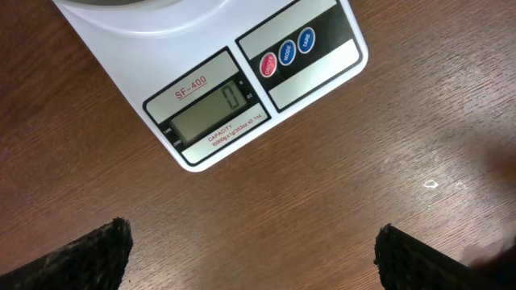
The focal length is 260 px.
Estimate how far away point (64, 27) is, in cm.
17.9
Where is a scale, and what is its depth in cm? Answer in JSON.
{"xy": [219, 64], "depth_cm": 16.8}
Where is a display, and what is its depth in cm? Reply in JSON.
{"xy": [224, 101], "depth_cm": 17.6}
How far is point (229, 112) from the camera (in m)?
0.179
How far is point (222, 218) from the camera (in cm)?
21.8
